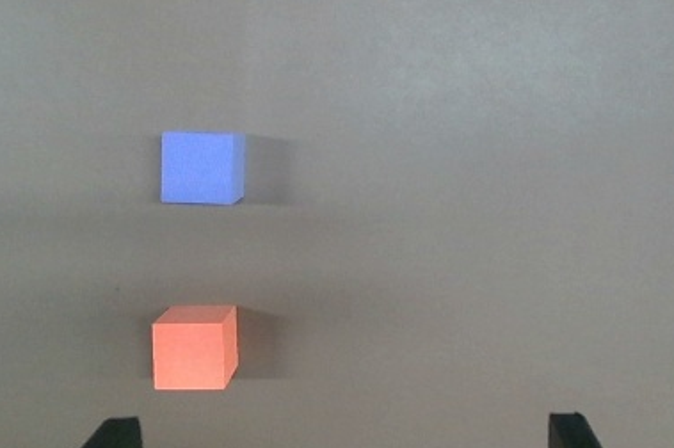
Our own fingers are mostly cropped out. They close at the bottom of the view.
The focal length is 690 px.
So how far away from us is the blue block in this picture? A rough figure will do.
58 cm

Relative to the gripper's current aim, how far over and up or down is the blue block? A rough figure will do.
14 cm to the left / 2 cm up

